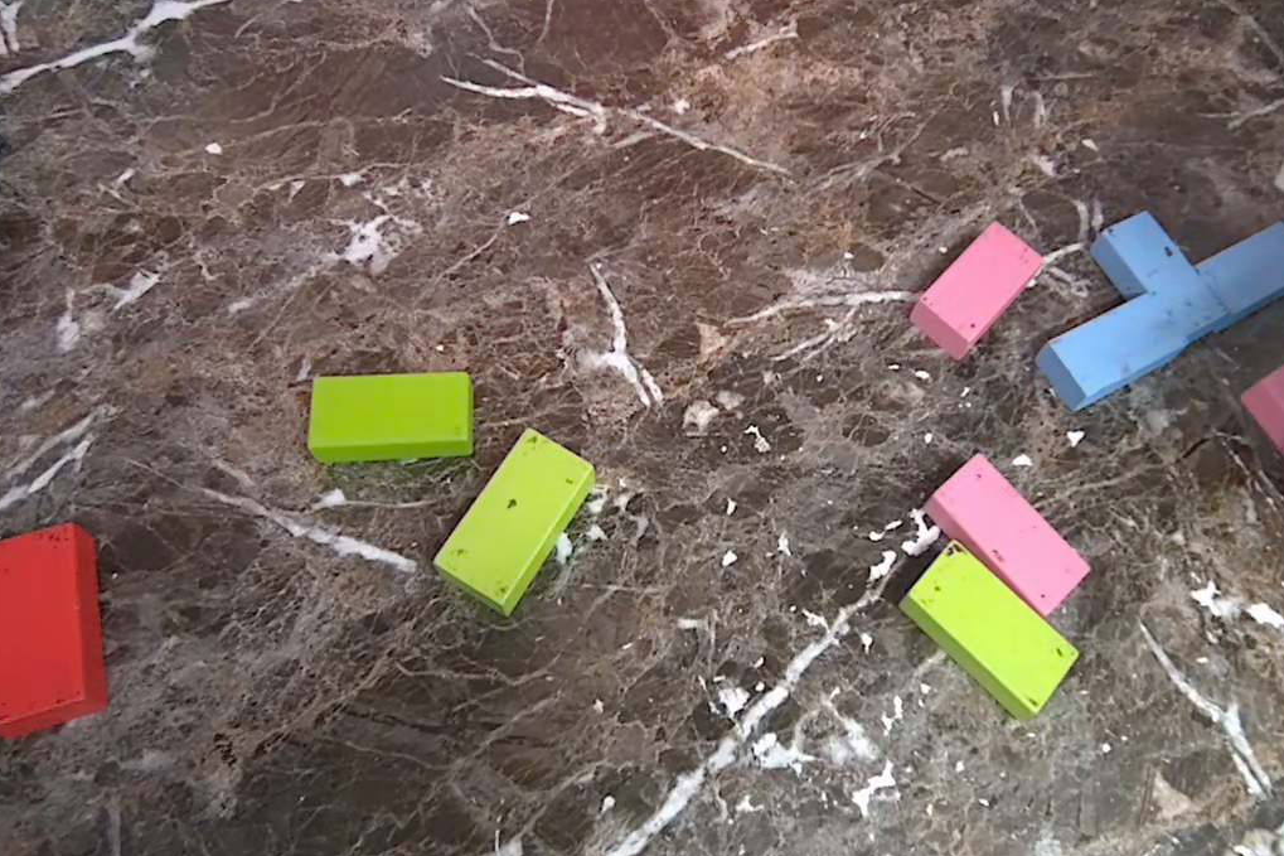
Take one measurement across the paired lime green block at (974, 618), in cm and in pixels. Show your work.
Actual size ≈ 6.0 cm
Endpoints: (926, 574), (1053, 690)
Size in pixels = √((1053 − 926)² + (690 − 574)²) = 172 px
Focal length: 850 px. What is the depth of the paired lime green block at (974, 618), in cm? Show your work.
Depth = focal length × actual size ÷ size in pixels = 850 × 6.0 ÷ 172 = 29.7 cm
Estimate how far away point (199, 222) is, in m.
0.362
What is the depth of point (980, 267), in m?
0.379
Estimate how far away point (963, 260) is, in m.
0.380
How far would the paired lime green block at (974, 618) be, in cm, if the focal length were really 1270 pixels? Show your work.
Depth = focal length × actual size ÷ size in pixels = 1270 × 6.0 ÷ 172 = 44.3 cm
